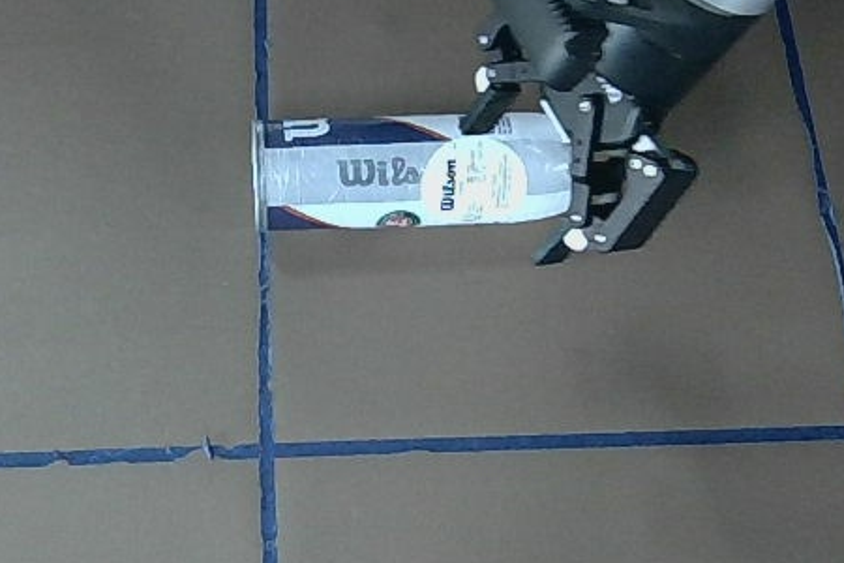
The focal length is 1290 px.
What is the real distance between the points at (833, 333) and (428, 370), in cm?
28.2
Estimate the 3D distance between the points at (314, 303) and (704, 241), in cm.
27.9
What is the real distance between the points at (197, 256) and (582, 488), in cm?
30.0
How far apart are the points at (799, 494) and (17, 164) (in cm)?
57.5
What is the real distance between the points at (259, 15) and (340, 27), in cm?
6.1
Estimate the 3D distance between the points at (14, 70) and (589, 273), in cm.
43.8
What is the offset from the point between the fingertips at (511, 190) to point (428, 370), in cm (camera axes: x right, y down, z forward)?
-3.8, 10.8, 13.4
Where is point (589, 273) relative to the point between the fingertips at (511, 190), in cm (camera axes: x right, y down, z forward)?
7.5, 4.3, 17.2
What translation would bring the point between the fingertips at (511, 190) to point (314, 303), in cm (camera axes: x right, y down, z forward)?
-11.5, 6.4, 15.7
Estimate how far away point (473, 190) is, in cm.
85.1
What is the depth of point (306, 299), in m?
0.879
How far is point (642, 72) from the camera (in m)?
0.607
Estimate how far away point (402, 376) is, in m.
0.854
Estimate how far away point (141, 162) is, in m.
0.915
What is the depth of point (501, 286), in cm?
88.6
